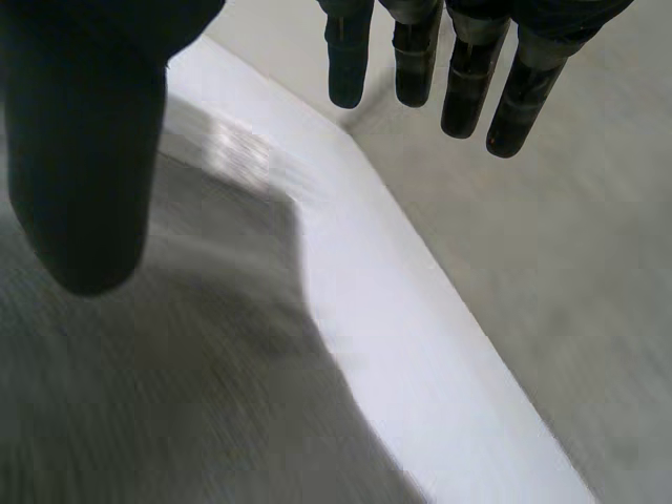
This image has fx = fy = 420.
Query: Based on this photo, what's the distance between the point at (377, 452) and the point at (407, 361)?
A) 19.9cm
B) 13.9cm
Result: B)
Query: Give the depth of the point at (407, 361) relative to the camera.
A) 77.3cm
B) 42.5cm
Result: B)
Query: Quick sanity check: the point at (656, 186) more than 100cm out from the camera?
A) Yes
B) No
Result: B)
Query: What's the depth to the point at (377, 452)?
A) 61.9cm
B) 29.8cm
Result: B)
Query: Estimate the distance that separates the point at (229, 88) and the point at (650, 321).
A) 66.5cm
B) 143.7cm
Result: A)
